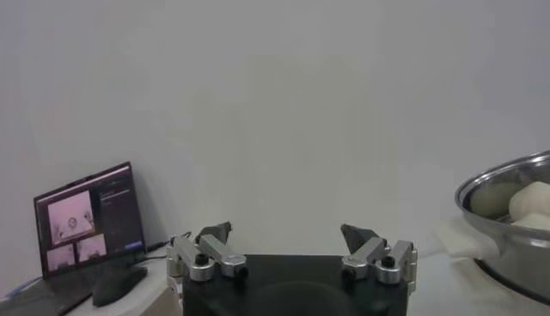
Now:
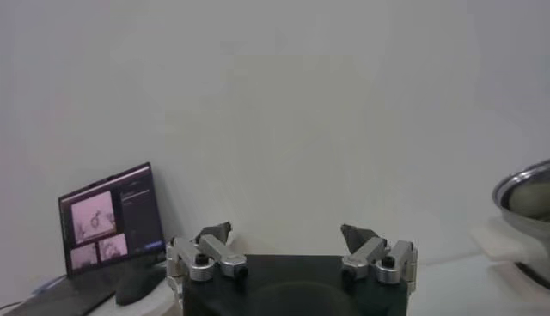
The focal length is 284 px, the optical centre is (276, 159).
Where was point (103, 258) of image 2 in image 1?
[81, 259]
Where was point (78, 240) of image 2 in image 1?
[55, 241]
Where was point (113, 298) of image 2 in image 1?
[90, 299]
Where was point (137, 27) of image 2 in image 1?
[117, 25]
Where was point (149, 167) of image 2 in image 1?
[129, 166]
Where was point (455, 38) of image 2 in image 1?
[429, 44]
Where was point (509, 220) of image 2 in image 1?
[469, 220]
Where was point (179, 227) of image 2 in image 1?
[160, 226]
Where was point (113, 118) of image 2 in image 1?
[92, 117]
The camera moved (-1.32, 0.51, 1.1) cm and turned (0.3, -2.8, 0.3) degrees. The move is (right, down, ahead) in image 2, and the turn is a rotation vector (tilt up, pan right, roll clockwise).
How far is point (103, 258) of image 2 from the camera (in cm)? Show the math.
In image 1: (81, 259)
Lens distortion: small
Corrected for the turn = (81, 259) rotated by (-0.3, 2.8, -0.3) degrees = (101, 258)
Disparity in x = 101 - 103 = -2 px, too small to triangulate
Depth by eye ~ 80.0 cm
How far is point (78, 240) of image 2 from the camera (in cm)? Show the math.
In image 1: (55, 241)
Lens distortion: small
Corrected for the turn = (55, 241) rotated by (-0.3, 2.8, -0.3) degrees = (77, 241)
Disparity in x = 77 - 78 = -1 px, too small to triangulate
Depth by eye ~ 83.8 cm
